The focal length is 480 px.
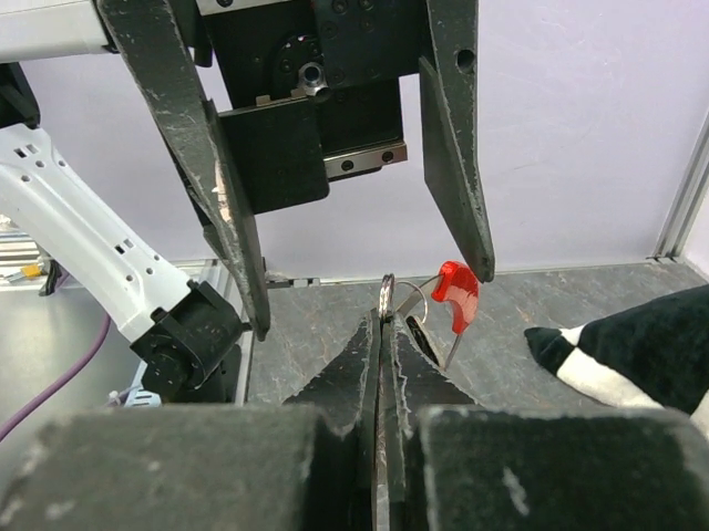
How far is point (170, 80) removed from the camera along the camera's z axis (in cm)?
16.0

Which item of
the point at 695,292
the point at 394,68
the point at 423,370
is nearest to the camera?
the point at 423,370

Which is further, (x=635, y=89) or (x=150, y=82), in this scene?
(x=635, y=89)

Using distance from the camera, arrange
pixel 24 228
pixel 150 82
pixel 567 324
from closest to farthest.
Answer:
pixel 150 82 < pixel 24 228 < pixel 567 324

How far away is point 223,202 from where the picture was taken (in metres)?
0.17

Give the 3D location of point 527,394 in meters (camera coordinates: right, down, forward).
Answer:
(0.200, 0.149, 0.537)

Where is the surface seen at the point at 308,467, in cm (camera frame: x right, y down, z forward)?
(-0.3, 1.4, 3.4)

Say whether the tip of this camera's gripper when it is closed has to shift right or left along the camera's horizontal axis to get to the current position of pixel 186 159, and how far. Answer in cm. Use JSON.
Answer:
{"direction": "left", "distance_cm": 6.5}

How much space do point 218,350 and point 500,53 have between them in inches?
20.80

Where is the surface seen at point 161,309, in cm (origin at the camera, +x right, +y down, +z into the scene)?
(-16.5, 3.8, 42.2)

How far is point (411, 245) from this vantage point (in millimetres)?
797

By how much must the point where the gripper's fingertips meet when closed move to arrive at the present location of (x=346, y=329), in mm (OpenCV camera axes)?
(-19, 68, 491)

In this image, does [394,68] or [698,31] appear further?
[698,31]

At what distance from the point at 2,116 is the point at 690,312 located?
0.63m

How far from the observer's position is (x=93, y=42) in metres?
0.30

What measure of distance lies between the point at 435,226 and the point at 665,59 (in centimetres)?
41.2

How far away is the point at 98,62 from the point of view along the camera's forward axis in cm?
61.7

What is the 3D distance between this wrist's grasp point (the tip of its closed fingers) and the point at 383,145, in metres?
0.11

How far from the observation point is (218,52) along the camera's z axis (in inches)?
7.39

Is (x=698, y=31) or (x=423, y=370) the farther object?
(x=698, y=31)

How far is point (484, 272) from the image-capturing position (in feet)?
0.57

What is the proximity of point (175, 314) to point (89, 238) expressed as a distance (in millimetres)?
94

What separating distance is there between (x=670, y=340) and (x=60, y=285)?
0.79 metres

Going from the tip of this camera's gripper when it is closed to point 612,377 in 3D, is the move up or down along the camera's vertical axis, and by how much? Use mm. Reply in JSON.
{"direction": "down", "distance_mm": 107}

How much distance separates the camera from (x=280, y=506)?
0.03m

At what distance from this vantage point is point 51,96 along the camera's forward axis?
2.087 ft

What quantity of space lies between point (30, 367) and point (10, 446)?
0.376ft
